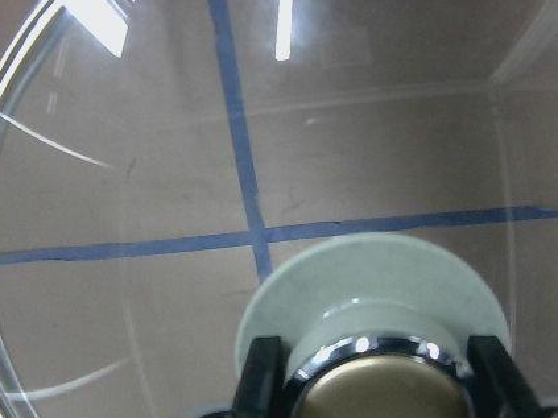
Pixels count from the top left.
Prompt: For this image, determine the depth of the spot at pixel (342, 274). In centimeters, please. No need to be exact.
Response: Approximately 14 cm

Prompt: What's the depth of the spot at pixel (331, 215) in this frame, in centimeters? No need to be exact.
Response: Approximately 38 cm

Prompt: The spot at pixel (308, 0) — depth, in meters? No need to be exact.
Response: Approximately 0.33 m

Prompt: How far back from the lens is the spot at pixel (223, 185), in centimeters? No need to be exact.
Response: Approximately 38 cm

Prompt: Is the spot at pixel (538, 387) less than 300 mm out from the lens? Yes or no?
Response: No

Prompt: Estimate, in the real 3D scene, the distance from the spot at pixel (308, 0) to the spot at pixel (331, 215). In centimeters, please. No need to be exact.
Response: Approximately 13 cm

